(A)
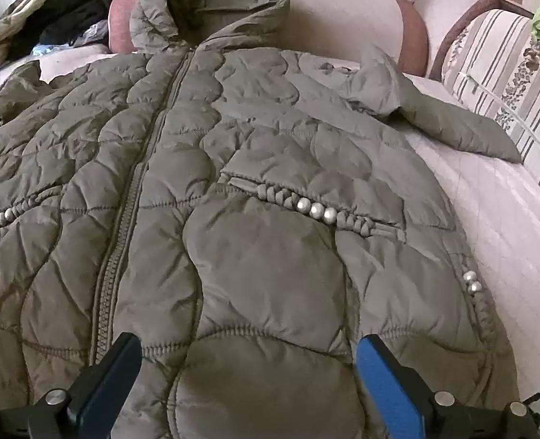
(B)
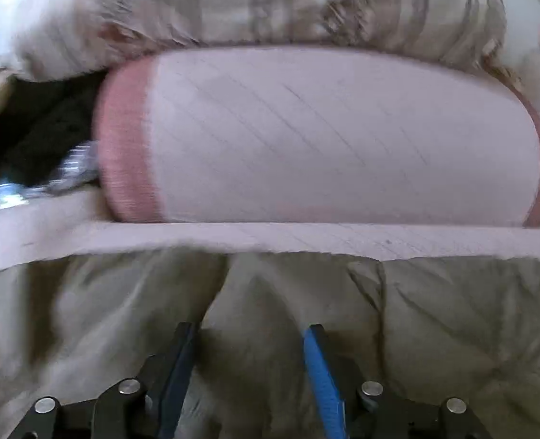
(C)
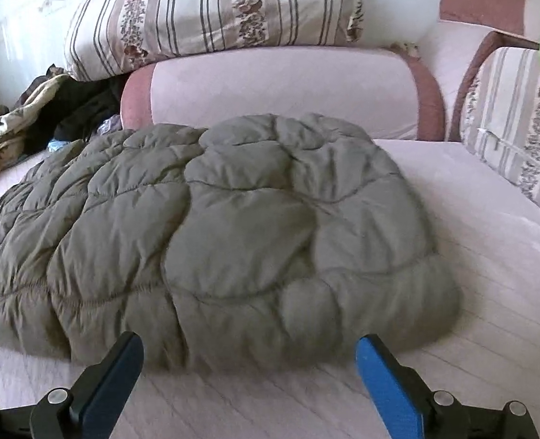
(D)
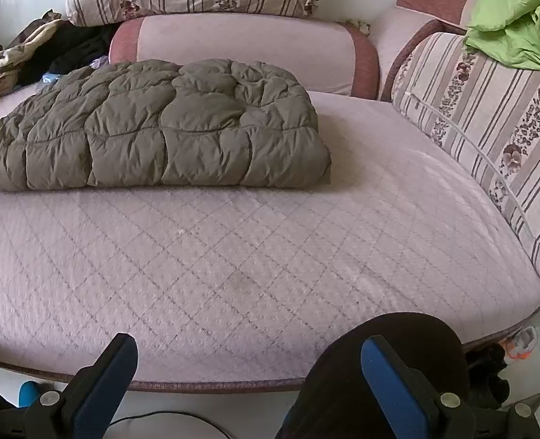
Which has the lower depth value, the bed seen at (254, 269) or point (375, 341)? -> point (375, 341)
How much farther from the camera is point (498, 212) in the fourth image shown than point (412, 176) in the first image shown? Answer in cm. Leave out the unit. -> 21.3
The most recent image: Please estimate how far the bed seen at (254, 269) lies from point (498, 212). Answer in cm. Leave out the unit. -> 51.1
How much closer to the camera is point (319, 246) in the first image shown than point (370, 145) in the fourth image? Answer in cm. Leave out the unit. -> 37.1
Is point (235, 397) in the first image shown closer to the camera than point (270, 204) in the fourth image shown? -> yes
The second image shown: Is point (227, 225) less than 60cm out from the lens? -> yes
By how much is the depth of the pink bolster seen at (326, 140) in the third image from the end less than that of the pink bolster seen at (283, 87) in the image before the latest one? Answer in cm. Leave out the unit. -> 27.3
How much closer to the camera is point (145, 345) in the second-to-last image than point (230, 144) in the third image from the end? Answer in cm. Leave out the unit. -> 17.3
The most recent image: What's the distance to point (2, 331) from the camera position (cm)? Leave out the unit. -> 19.3
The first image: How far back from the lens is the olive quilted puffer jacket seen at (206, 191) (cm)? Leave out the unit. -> 20.8
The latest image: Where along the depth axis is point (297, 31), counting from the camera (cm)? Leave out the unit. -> 74.8
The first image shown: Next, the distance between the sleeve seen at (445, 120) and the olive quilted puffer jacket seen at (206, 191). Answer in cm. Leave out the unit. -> 40.4
